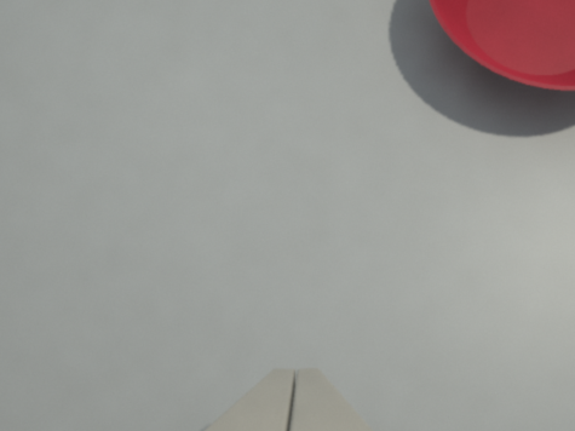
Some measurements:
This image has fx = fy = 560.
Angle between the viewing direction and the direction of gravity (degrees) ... 20
